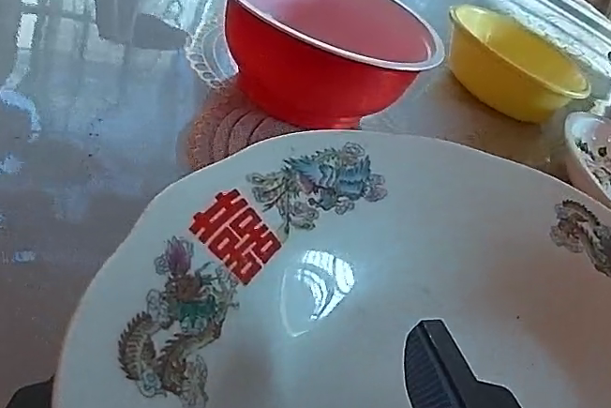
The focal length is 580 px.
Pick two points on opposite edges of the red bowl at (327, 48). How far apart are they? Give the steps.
Real size ≈ 8.9 cm
Opposite edges: (224, 16), (413, 79)
Size in pixels = √((413 - 224)² + (79 - 16)²) = 199 px
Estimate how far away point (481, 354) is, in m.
0.150
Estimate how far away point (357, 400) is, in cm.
13.3
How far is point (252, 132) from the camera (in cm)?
26.2
